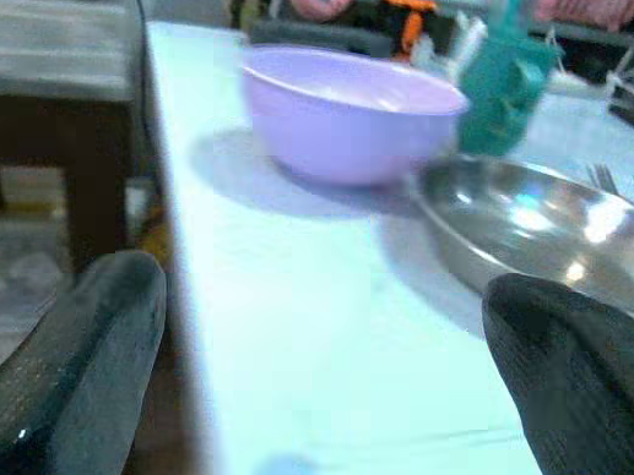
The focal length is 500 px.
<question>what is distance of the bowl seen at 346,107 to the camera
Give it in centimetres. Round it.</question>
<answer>26 cm or so.</answer>
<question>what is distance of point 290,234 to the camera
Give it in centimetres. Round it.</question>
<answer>26 cm or so.</answer>
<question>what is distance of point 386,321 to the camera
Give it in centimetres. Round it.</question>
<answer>22 cm or so.</answer>
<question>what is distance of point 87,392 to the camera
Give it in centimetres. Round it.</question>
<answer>6 cm or so.</answer>
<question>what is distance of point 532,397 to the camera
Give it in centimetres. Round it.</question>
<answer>8 cm or so.</answer>
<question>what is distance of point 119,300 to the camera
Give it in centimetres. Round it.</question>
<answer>8 cm or so.</answer>
